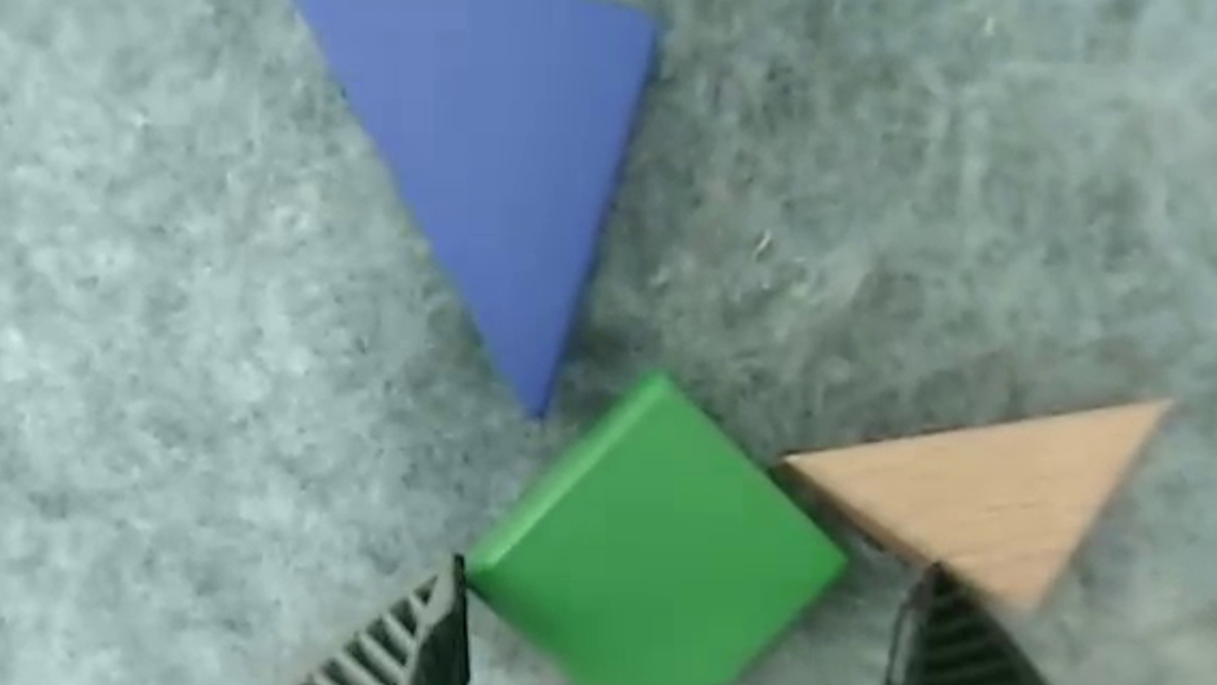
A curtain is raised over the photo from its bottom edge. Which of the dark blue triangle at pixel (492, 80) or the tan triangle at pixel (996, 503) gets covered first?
The tan triangle.
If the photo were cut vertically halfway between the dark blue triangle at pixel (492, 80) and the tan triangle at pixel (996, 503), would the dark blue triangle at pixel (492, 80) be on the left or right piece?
Left.
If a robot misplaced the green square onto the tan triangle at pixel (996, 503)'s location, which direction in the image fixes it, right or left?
Left.
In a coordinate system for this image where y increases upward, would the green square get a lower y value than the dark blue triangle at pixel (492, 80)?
Yes.
